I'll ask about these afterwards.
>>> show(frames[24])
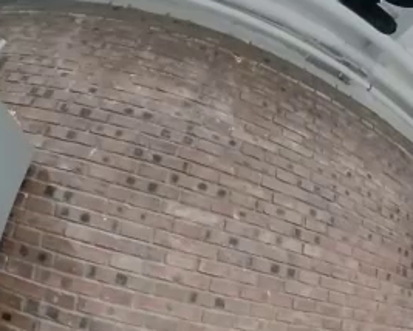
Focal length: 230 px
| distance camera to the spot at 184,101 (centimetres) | 106 |
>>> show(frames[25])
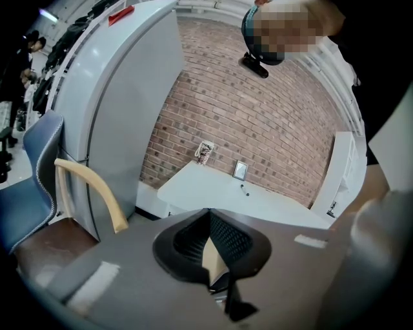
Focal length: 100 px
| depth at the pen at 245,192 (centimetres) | 50 |
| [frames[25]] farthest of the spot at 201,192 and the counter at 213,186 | counter at 213,186 |
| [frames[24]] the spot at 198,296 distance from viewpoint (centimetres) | 71 |
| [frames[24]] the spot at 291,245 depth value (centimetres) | 89 |
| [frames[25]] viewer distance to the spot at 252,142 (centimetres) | 79 |
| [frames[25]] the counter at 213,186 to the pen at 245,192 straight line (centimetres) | 21 |
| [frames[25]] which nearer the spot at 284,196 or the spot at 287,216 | spot at 287,216 |
